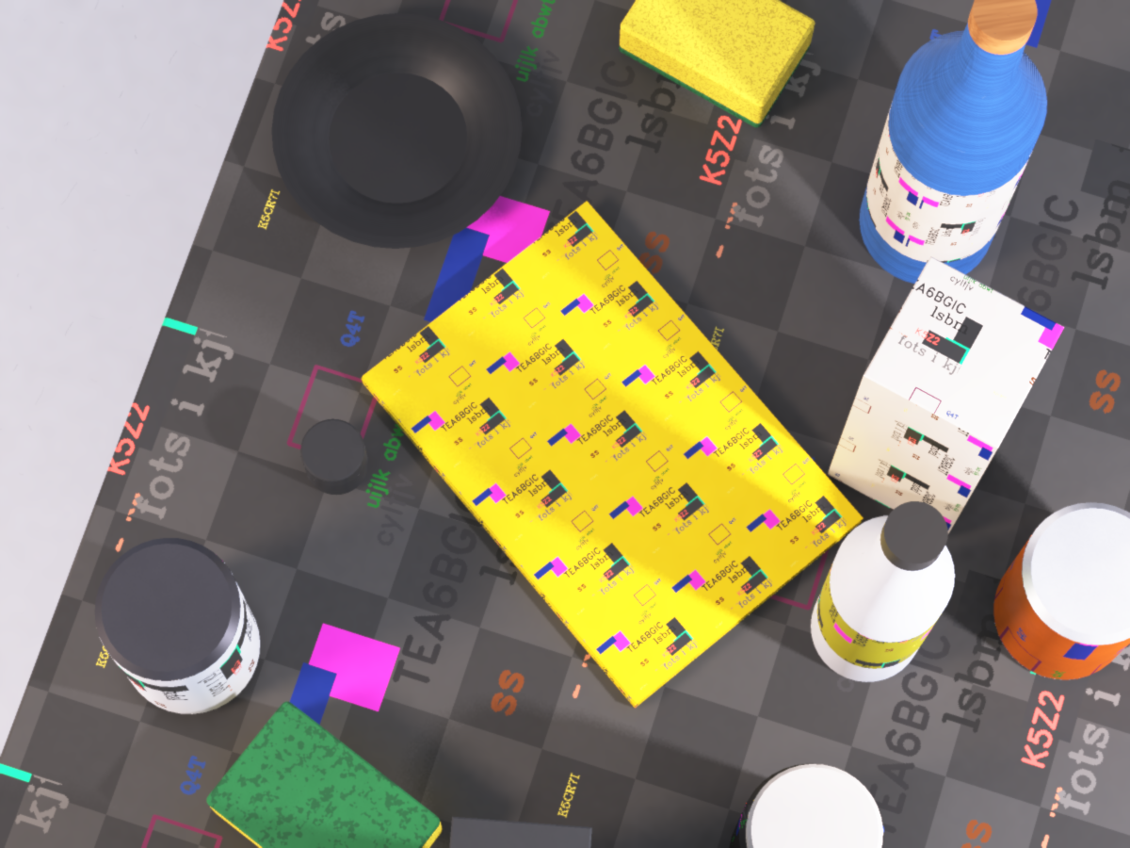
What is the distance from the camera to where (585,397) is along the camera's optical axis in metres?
1.631

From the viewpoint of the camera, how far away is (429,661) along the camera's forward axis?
1602 millimetres

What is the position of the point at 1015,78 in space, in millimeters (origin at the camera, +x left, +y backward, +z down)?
(-219, -1438, -168)

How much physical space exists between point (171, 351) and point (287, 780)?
0.257 metres

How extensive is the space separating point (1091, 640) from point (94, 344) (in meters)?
1.155

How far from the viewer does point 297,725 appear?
1.558m

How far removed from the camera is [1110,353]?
1648 millimetres

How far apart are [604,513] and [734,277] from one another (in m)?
0.157

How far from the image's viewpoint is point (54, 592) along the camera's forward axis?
238.0 centimetres

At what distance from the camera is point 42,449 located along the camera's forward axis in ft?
7.908

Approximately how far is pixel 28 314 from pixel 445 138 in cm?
85.4

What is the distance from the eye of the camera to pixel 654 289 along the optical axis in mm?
1647

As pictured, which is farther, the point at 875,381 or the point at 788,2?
the point at 788,2

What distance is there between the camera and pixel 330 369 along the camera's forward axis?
1.645 meters

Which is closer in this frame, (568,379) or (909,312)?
(909,312)

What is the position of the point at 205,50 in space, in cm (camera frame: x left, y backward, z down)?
(30.4, -250.1, -31.5)

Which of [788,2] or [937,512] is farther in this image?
[788,2]
